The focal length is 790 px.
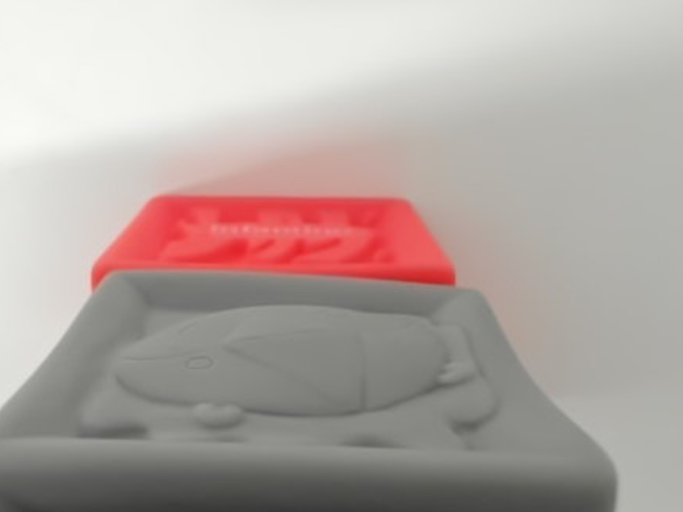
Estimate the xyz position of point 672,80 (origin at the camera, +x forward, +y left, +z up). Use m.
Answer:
(0.163, -0.065, 0.034)

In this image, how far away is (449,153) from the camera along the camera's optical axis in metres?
0.16

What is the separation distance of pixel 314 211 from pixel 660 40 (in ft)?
0.24

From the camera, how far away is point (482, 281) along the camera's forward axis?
171 mm

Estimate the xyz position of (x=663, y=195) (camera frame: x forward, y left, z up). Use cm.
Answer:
(16.9, -6.6, 1.2)

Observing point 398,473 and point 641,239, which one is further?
point 641,239

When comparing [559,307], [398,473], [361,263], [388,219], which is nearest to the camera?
[398,473]

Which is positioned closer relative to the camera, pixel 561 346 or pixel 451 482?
pixel 451 482

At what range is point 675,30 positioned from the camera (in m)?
0.16

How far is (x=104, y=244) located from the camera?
6.47 inches

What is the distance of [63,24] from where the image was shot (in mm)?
153

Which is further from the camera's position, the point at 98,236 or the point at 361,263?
the point at 98,236

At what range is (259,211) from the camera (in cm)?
15.4

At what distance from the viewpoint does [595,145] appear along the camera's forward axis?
165mm

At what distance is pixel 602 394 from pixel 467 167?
60 millimetres

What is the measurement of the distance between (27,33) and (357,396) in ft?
0.36

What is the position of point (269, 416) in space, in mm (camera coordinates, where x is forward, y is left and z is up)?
(78, 7, -16)

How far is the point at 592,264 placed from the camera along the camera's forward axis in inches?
6.75

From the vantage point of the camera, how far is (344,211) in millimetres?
155

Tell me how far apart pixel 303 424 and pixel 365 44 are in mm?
99

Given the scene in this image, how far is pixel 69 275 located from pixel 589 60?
11.4 cm

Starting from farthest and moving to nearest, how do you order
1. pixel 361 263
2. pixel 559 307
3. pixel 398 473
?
1. pixel 559 307
2. pixel 361 263
3. pixel 398 473

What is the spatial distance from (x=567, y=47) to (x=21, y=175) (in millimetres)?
112
